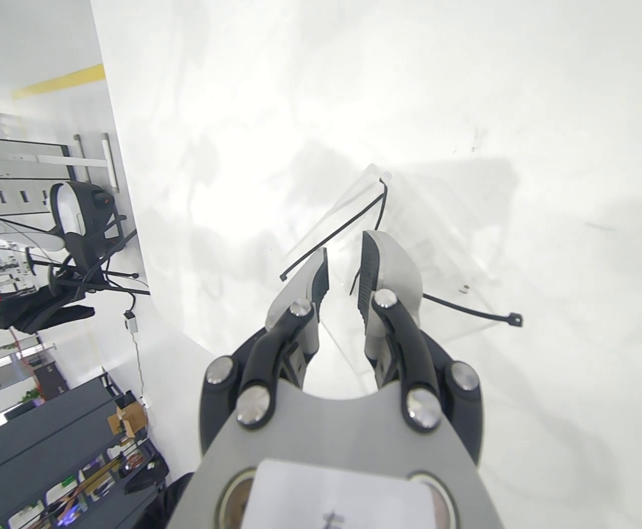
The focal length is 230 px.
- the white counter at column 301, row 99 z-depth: 17 cm
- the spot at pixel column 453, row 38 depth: 11 cm
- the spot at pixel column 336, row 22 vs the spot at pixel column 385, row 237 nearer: The spot at pixel column 385, row 237
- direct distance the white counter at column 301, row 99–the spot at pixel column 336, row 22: 5 cm
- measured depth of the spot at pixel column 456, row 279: 14 cm
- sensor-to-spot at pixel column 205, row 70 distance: 21 cm
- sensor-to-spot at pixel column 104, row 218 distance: 196 cm
